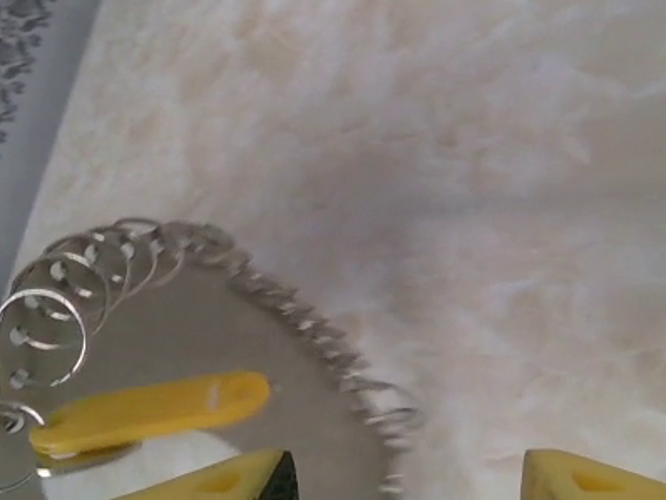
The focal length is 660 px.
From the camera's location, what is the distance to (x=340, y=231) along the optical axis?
0.34 m

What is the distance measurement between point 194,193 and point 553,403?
0.31m

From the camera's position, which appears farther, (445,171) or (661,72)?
(445,171)

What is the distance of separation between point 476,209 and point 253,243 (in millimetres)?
161

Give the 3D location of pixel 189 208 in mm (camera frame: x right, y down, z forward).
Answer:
(-97, -29, 466)

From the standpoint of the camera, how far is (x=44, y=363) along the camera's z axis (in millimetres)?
159

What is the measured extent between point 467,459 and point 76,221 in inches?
18.97

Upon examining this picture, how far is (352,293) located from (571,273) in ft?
0.38

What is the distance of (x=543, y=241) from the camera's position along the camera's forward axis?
0.811 feet

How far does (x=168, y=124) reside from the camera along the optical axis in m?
0.54

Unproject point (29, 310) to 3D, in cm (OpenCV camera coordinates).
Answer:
(-6.9, 1.4, 15.8)

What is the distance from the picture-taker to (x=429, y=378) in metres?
0.27

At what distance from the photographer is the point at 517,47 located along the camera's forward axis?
284mm

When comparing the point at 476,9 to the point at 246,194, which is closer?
the point at 476,9

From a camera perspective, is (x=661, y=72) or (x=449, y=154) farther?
(x=449, y=154)

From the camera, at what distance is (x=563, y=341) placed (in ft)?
0.75

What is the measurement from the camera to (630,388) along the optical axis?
20.6 centimetres

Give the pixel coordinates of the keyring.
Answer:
[307,323]
